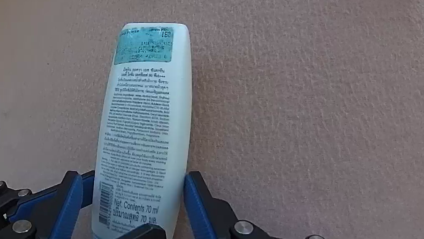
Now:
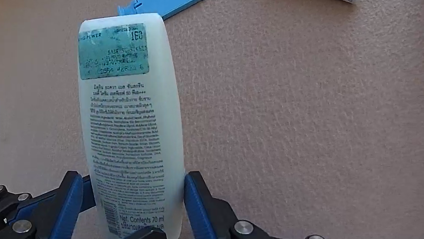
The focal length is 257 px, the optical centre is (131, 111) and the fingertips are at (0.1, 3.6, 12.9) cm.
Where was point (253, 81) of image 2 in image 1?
[325, 45]
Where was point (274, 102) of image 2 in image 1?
[349, 72]
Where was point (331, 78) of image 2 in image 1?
[405, 50]
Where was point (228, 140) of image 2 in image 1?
[298, 114]
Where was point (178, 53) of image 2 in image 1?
[230, 6]
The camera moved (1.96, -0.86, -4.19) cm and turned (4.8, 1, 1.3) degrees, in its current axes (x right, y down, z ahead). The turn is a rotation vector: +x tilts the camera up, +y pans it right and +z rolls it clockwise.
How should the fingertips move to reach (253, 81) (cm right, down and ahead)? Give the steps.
In image 1: (325, 45)
Lens distortion: too large to triangulate
Depth by eye ~ 14.6 cm
Right of the camera ~ 7.6 cm
Down from the camera ~ -1.8 cm
Offset = (right, down, depth) - fingertips = (7.6, -1.8, 14.6) - (0.1, 3.6, 12.9) = (7.5, -5.4, 1.7) cm
Between the fingers? no
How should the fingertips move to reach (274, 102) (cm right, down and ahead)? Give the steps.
In image 1: (349, 72)
Lens distortion: too large to triangulate
Depth by eye ~ 13.6 cm
Right of the camera ~ 8.5 cm
Down from the camera ~ -0.5 cm
Offset = (right, down, depth) - fingertips = (8.5, -0.5, 13.6) - (0.1, 3.6, 12.9) = (8.4, -4.1, 0.7) cm
Between the fingers? no
